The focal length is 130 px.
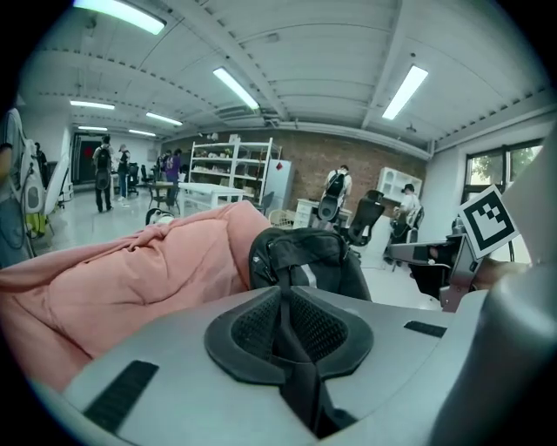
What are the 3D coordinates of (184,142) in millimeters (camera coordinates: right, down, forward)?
(-4111, -3423, 4336)

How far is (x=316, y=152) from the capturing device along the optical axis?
3.132m

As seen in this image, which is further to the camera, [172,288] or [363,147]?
[363,147]

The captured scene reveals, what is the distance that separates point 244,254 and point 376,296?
5.836 ft

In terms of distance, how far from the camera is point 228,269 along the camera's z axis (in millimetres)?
311

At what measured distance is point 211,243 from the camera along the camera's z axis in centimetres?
28.5

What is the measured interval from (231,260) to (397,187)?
3578 mm

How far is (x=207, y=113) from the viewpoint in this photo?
2885 millimetres

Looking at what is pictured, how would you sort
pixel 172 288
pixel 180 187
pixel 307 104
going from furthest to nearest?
pixel 307 104 > pixel 180 187 > pixel 172 288

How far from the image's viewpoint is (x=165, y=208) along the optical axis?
266.3 centimetres

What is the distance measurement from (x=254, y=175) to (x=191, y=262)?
12.174 ft

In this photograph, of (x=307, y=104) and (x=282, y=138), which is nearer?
(x=307, y=104)

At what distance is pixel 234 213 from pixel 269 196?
7.814 feet

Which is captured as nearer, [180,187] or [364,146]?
[180,187]

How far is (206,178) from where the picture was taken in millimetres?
4015

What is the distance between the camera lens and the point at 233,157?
318.9 cm

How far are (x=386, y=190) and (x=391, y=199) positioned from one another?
228 mm

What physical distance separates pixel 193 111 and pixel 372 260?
6263mm

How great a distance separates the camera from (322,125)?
2569mm

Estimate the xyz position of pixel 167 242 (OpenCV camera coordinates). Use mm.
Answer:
(-213, 37, 199)

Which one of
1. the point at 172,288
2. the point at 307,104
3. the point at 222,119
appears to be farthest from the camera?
the point at 222,119

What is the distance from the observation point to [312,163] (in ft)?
10.596

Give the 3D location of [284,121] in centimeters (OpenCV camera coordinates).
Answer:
(6.5, -268.4, 298.1)
